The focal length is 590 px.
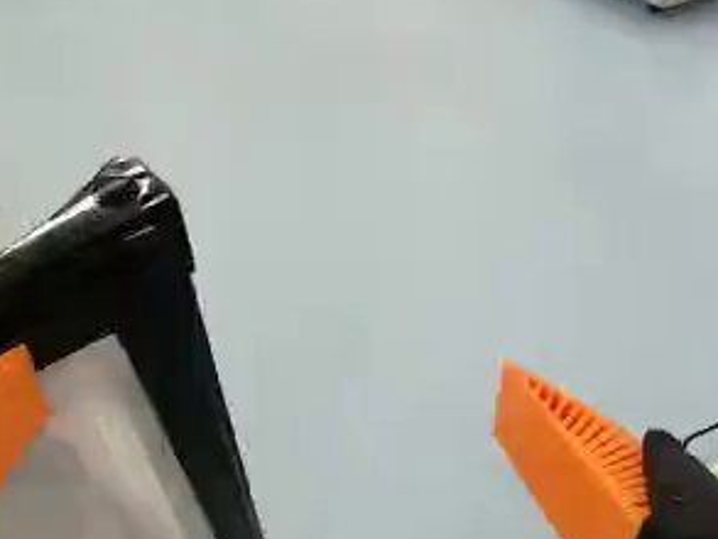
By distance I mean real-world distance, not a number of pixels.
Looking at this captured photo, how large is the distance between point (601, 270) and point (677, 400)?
0.30m

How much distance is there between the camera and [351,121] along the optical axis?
1669mm

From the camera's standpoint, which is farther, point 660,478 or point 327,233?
point 327,233

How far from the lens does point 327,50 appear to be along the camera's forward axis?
194.5cm

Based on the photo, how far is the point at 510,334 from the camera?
1.19 m

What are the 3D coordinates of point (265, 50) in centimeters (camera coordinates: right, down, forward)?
(-31.9, -75.0, 194.9)

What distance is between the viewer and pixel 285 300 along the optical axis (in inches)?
48.38

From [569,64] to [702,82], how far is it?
35.5 cm

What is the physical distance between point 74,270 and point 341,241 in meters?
1.18

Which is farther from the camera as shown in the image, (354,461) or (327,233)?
(327,233)

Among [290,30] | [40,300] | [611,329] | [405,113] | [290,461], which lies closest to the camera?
[40,300]

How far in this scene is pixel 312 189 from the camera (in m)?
1.47

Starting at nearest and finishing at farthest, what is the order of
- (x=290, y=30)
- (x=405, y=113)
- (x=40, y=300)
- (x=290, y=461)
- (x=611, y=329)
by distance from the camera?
(x=40, y=300) < (x=290, y=461) < (x=611, y=329) < (x=405, y=113) < (x=290, y=30)

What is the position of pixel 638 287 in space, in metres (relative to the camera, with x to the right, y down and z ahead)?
(0.556, 0.035, 1.278)

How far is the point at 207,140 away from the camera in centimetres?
160.3

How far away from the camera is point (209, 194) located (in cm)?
145.5

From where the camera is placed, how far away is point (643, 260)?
1329mm

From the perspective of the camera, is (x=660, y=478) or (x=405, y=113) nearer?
(x=660, y=478)

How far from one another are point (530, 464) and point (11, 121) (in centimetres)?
193.0

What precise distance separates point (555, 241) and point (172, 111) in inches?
44.34

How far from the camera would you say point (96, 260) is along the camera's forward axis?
17.6cm

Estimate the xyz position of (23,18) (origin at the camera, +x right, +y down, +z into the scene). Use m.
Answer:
(-1.346, -1.012, 2.148)

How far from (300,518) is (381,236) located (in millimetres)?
651
